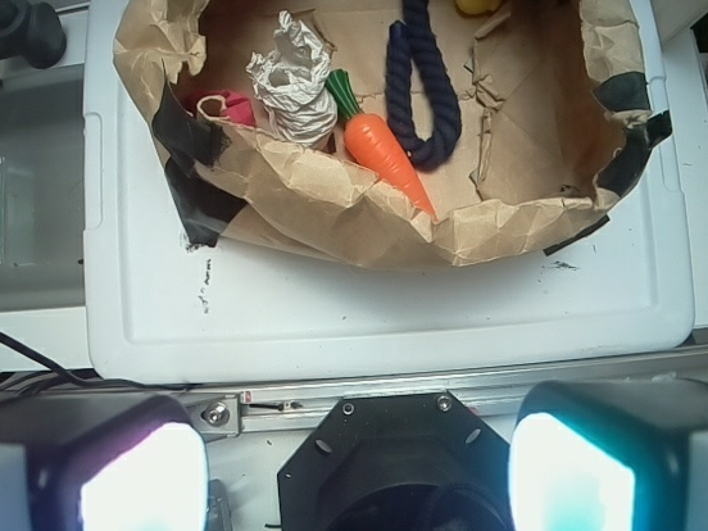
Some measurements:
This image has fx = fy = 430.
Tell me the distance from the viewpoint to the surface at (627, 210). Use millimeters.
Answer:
331
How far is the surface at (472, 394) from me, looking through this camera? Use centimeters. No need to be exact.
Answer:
32
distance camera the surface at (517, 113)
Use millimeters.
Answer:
317
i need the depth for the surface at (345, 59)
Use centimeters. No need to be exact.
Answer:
33
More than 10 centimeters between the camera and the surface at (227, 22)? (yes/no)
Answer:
Yes
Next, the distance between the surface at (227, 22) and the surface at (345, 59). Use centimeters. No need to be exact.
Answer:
10
